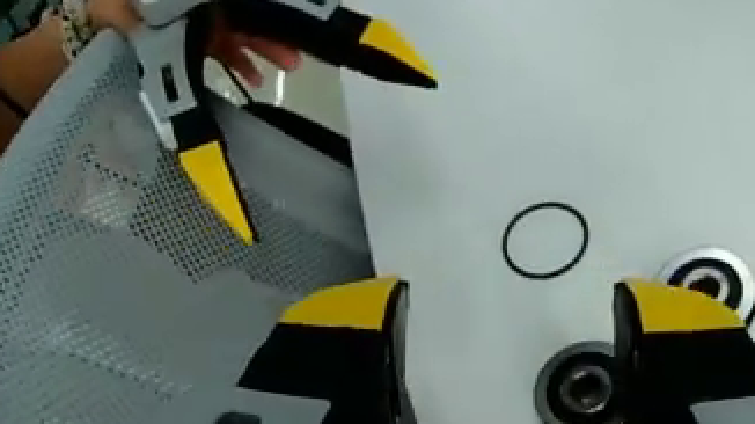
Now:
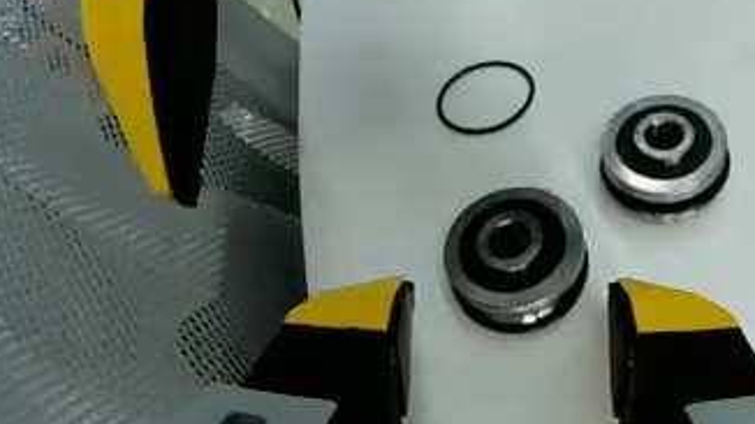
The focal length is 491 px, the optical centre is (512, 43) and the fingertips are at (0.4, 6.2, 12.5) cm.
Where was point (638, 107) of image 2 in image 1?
[681, 261]
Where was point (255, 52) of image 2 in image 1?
[307, 187]
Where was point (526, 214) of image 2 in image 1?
[598, 367]
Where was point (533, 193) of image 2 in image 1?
[601, 346]
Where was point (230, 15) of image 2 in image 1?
[271, 156]
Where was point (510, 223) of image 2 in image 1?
[585, 375]
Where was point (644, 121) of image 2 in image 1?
[688, 277]
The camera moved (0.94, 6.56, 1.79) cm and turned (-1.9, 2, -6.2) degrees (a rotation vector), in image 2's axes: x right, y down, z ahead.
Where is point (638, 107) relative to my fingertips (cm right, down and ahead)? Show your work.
In image 1: (681, 261)
Lens distortion: too large to triangulate
Estimated depth ≈ 16.2 cm
Right of the camera ≈ 4.3 cm
Down from the camera ≈ 2.2 cm
From the fingertips = (right, down, depth) − fingertips = (4.3, 2.2, 16.2) − (0.4, 6.2, 12.5) = (3.9, -4.0, 3.7) cm
Between the fingers? no
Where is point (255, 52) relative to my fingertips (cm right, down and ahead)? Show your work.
In image 1: (307, 187)
Lens distortion: too large to triangulate
Estimated depth ≈ 27.0 cm
Right of the camera ≈ -15.6 cm
Down from the camera ≈ 0.5 cm
From the fingertips = (right, down, depth) − fingertips = (-15.6, 0.5, 27.0) − (0.4, 6.2, 12.5) = (-16.0, -5.7, 14.5) cm
Between the fingers? no
